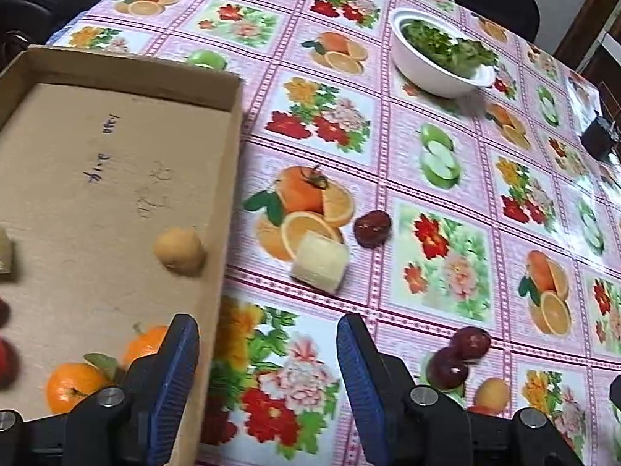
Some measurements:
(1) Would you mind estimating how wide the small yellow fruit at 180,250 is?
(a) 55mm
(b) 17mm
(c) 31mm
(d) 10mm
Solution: c
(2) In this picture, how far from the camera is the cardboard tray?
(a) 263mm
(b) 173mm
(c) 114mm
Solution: a
